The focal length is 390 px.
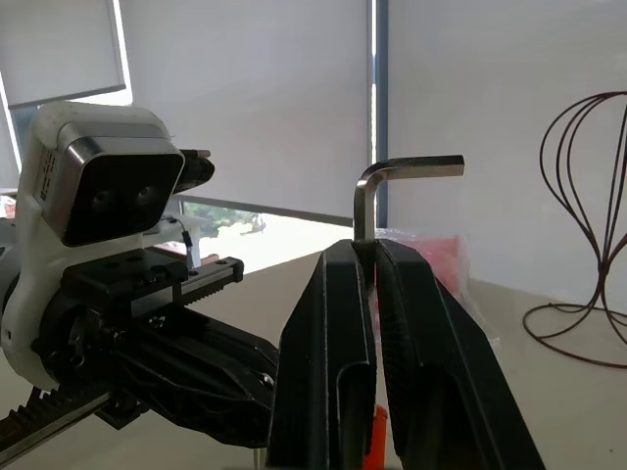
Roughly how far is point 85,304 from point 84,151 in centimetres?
5.4

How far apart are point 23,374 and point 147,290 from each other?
0.178ft

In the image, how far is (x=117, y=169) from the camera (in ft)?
0.405

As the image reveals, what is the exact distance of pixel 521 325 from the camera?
497 mm

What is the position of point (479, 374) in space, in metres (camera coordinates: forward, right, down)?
(0.060, 0.027, 0.022)

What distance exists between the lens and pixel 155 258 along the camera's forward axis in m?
0.153

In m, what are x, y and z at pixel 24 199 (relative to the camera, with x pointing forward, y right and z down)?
(0.128, -0.095, -0.012)

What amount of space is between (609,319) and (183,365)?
519 mm

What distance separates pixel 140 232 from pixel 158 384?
2.22 inches

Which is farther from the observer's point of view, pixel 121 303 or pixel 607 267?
pixel 607 267

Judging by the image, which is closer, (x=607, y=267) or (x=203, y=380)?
(x=203, y=380)

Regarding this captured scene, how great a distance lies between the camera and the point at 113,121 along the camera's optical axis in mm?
128

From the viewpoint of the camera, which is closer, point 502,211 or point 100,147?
point 100,147

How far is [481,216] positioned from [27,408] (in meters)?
0.712

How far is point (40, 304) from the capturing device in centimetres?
13.5

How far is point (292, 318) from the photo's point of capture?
7.2 centimetres

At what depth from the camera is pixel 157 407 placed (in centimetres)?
12.5

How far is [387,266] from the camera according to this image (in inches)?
3.21

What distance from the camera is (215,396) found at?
11.3 cm

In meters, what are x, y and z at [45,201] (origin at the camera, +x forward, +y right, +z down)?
(0.124, -0.085, -0.011)

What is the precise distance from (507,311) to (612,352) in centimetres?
13.3
